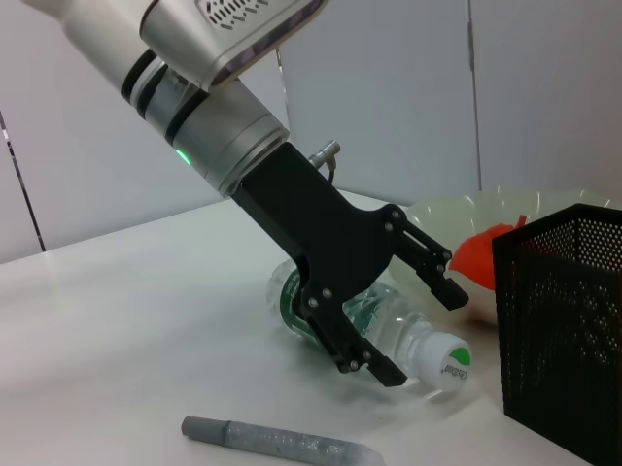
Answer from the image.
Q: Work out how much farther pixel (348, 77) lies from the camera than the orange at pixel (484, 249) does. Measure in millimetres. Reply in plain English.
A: About 357mm further away.
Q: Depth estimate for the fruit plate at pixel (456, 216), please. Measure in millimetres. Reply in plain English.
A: It's about 558mm away.
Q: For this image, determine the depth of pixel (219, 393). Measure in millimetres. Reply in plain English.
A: It's about 410mm away.
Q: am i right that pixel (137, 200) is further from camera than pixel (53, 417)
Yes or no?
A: yes
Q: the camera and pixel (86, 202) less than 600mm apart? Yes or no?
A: no
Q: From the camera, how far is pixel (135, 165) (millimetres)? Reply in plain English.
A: About 850mm.
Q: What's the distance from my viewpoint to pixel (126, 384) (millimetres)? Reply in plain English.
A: The camera is 440mm from pixel (126, 384).
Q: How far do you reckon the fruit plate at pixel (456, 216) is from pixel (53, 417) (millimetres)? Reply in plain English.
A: The distance is about 375mm.
